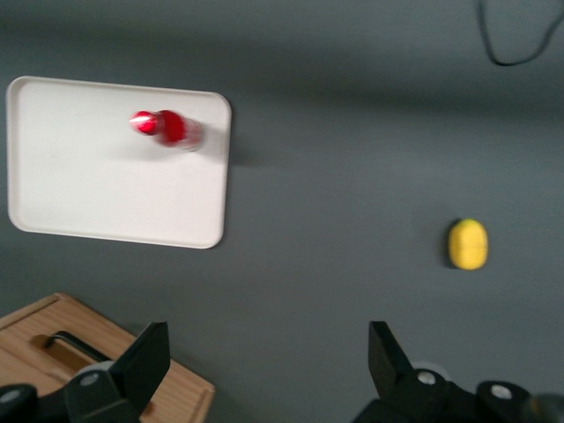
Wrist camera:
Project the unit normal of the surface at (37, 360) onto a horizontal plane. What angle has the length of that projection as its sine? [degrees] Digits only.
88
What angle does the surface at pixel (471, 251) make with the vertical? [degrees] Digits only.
80
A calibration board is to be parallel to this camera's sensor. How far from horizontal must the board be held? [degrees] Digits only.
7
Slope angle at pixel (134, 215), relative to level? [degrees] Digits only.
0
